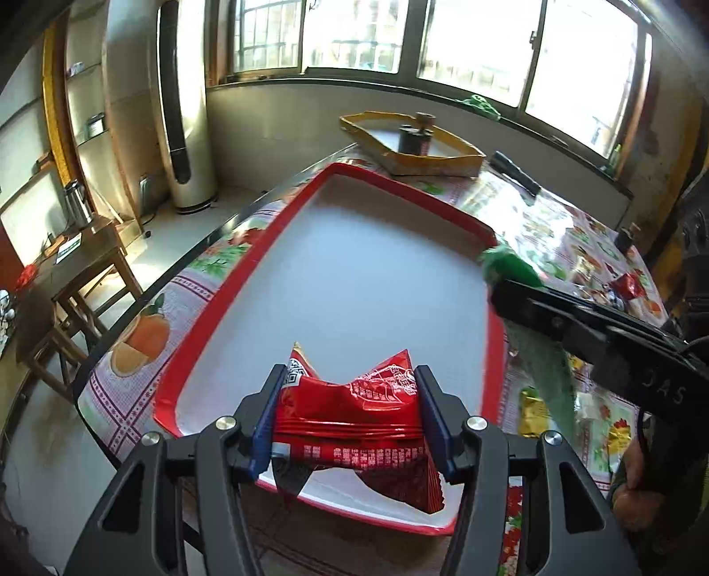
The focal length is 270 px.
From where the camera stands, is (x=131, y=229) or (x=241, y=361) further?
(x=131, y=229)

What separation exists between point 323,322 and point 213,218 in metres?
1.780

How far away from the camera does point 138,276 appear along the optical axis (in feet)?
4.040

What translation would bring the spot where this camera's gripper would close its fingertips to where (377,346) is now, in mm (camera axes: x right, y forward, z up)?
(19, 65, 1)

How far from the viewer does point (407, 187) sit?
0.904 ft

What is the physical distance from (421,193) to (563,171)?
1276 millimetres

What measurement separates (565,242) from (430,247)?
0.373 meters

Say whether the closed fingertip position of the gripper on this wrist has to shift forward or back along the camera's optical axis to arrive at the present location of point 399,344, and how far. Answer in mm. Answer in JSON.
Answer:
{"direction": "forward", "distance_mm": 69}

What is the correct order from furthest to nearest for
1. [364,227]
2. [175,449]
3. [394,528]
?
[364,227] > [394,528] > [175,449]

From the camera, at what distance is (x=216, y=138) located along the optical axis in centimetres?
153.5

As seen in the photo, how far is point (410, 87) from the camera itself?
3.581 ft

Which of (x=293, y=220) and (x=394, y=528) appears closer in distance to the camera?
(x=394, y=528)

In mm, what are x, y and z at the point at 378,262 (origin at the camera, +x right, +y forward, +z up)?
(23, 240, 33)

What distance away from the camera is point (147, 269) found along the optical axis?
50.13 inches

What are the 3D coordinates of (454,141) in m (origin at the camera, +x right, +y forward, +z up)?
(0.204, 0.450, 0.314)

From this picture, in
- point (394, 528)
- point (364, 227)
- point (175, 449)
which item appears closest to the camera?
point (175, 449)

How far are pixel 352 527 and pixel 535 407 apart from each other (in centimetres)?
17.5

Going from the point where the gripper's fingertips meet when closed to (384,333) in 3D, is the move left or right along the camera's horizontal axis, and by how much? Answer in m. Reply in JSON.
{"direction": "right", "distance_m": 0.025}

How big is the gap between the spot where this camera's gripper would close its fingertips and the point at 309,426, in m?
0.051

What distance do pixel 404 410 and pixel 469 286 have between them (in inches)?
7.35

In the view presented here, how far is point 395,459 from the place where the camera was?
84 millimetres

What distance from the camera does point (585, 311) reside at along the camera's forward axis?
0.083 metres

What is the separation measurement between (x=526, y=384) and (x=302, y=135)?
5.353 feet

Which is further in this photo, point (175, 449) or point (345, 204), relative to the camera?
point (345, 204)

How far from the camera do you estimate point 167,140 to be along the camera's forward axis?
1217 millimetres

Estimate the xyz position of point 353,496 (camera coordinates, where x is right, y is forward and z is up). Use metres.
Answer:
(0.001, 0.136, -0.120)

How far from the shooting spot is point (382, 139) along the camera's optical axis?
50.6 cm
